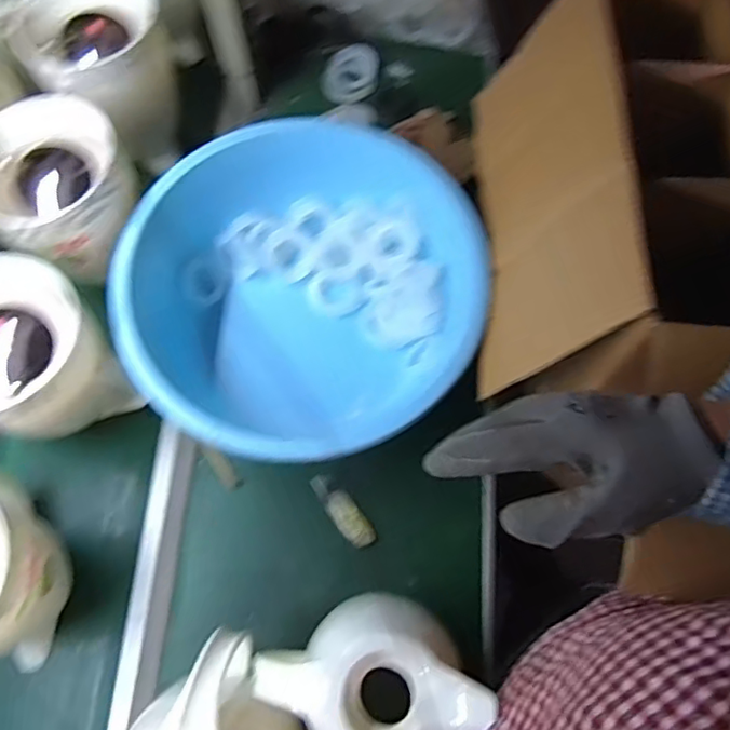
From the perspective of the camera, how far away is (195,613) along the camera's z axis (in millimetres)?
658

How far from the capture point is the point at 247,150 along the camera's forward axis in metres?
0.724

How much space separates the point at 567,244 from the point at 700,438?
25.3 cm

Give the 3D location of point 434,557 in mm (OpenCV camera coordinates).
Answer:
(74, 205, 678)

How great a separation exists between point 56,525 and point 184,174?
41.2cm

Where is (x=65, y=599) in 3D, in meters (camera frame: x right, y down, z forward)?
(-0.319, 0.250, 0.679)

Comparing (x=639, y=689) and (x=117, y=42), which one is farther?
(x=117, y=42)

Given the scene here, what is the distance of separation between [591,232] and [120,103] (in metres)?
0.548

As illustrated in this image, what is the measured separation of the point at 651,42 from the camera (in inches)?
27.50

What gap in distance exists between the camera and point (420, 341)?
73.0 cm

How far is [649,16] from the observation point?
2.243 ft

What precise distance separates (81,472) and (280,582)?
0.260m

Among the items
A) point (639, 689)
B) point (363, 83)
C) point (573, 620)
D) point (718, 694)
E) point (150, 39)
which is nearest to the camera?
point (718, 694)

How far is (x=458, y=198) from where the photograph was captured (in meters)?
0.674

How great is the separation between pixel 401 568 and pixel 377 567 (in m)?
0.025

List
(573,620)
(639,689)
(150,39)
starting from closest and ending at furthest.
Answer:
(639,689) → (573,620) → (150,39)

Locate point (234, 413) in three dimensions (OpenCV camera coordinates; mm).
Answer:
(-155, 57, 759)

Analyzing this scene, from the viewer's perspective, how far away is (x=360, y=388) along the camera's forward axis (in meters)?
0.759

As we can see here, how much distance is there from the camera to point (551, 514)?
34.5cm

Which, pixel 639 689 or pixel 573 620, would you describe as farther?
pixel 573 620

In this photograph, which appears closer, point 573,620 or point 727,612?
point 727,612

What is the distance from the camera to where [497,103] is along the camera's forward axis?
0.732 metres

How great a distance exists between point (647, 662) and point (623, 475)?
0.300ft
